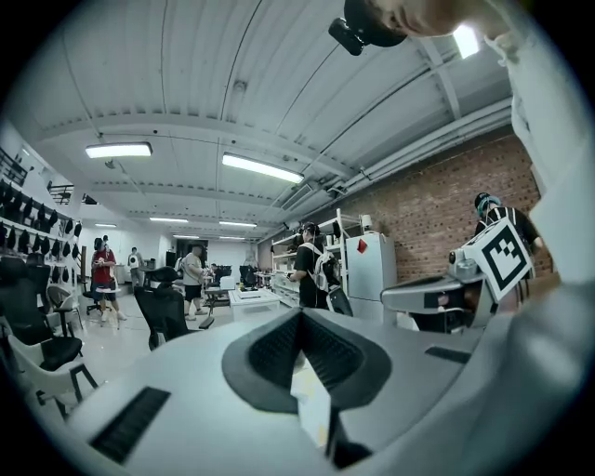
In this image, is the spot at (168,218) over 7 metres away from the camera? no
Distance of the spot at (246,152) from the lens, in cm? ~194.1 centimetres
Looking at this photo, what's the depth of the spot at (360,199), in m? ~2.485 metres
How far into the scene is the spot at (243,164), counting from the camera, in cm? ~168.4 centimetres
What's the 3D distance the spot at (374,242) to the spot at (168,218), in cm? ~502.4 centimetres
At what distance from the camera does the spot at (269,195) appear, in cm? ~342.0 centimetres
